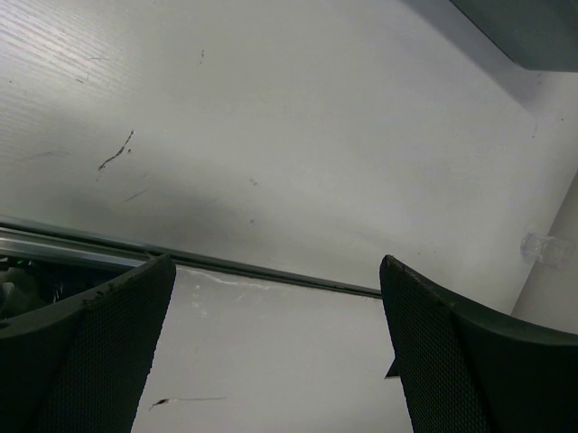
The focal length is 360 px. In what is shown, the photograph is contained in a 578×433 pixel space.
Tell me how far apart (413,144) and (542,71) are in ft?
0.980

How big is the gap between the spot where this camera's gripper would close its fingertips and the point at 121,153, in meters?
0.193

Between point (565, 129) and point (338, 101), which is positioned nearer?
point (338, 101)

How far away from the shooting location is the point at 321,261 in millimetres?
422

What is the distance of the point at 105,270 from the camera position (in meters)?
0.294

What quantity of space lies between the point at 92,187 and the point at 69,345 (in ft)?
0.752

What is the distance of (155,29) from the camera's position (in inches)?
10.43

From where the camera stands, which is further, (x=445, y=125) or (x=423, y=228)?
(x=423, y=228)

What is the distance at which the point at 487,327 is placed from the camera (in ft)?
0.243

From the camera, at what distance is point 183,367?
36.3 cm

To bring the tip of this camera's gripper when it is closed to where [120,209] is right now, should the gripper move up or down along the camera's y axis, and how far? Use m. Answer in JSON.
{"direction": "up", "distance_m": 0.025}

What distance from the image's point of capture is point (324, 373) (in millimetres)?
483

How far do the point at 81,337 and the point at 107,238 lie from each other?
0.233 metres

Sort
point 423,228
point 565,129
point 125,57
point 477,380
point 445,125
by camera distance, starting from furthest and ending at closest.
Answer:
point 565,129 > point 423,228 > point 445,125 > point 125,57 > point 477,380

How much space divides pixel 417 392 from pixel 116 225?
0.266 meters

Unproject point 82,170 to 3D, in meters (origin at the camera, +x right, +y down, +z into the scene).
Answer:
(-0.157, -0.037, 0.268)

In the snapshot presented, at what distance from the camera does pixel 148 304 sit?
0.121 metres

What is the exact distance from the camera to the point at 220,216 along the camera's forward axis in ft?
1.111

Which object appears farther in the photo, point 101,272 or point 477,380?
point 101,272

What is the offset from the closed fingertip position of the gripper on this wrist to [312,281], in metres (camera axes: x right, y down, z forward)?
(0.033, 0.058, 0.275)

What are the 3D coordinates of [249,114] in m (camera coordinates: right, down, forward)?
(-0.036, -0.096, 0.323)

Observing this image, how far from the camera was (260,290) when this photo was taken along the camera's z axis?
384 mm

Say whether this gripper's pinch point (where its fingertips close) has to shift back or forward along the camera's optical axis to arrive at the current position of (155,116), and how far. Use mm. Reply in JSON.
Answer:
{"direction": "forward", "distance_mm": 134}

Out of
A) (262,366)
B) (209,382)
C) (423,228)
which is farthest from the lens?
(423,228)

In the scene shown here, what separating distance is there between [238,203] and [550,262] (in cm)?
71.9

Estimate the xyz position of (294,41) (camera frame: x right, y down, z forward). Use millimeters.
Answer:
(5, -164, 325)

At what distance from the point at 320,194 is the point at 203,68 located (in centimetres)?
17.5
